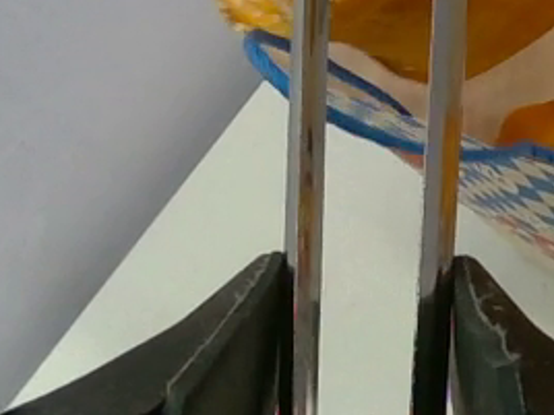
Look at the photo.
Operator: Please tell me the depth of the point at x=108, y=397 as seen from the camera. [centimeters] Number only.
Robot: 8.6
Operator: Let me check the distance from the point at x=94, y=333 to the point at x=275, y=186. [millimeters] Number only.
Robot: 215
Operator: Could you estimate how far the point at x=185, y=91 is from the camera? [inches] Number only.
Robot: 32.3
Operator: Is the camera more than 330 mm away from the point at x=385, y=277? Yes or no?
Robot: yes
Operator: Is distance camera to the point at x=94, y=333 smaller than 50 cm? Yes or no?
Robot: no
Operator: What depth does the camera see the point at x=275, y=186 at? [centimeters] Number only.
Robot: 72.2
